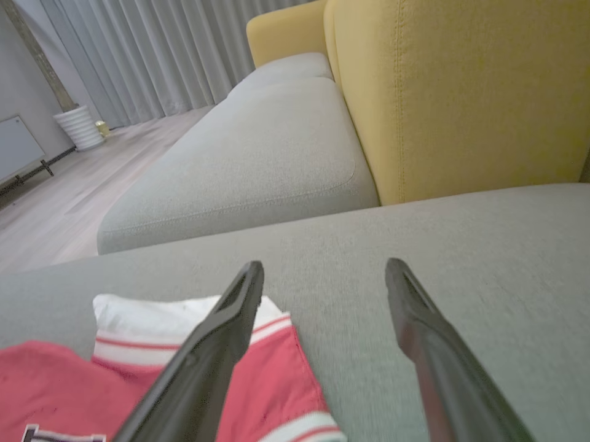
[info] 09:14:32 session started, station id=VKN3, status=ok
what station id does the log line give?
the station id is VKN3.

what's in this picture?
a gripper's two dark fingers are over a grey sofa seat with a red and white piece of fabric on it, with yellow sofa backs, a grey curtain and a white pot further back.

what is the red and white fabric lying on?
it's lying on the grey seat of a sofa.

Roughly how far is the point at (320, 58) from the point near (171, 313) in the actual scene?
Just about 218.8 centimetres.

